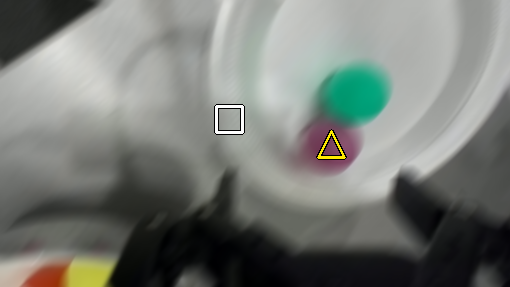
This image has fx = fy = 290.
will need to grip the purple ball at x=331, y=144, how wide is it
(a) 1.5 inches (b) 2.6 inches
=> a
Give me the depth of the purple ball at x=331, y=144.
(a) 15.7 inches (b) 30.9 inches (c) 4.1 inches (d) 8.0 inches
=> d
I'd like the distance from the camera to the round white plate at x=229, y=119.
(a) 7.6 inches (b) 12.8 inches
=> a
